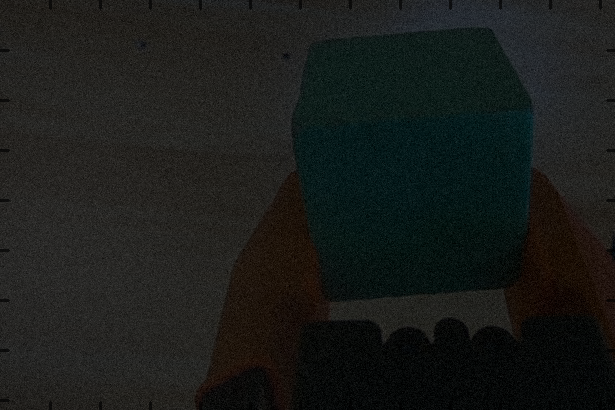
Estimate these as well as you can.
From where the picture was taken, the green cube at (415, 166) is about 0.100 m away.
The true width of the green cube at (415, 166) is 0.041 m.
